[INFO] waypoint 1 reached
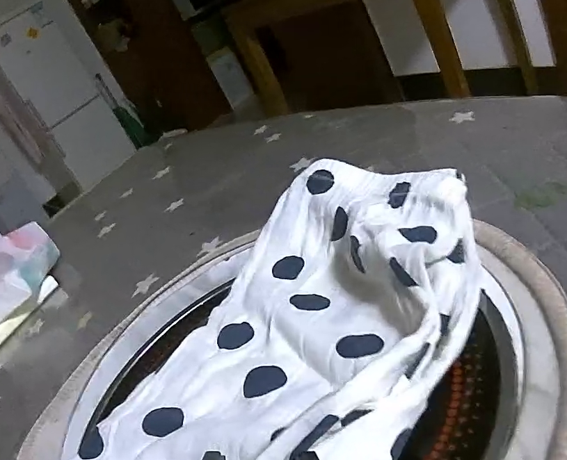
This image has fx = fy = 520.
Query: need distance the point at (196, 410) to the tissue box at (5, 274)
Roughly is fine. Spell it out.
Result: Three hundred millimetres.
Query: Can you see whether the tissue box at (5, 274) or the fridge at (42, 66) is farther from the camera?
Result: The fridge.
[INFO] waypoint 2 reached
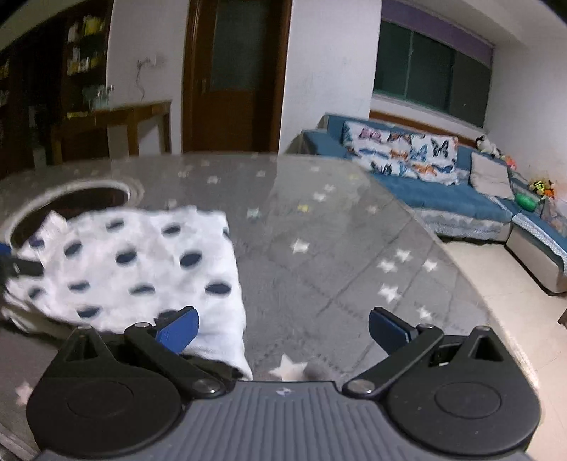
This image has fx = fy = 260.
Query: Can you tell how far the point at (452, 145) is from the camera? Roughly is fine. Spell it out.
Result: One thousand nine hundred ten millimetres.
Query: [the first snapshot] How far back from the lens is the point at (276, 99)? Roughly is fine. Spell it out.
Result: One thousand eight hundred sixteen millimetres.
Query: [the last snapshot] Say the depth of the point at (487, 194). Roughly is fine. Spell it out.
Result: One thousand nine hundred seven millimetres.
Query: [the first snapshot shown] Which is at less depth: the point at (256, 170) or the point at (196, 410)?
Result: The point at (196, 410).
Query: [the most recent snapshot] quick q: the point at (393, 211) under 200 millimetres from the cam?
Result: No.
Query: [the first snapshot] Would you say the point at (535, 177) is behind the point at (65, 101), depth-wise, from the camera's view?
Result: No.
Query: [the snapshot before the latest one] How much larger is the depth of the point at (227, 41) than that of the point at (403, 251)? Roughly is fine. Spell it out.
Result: Three thousand four hundred sixty millimetres.
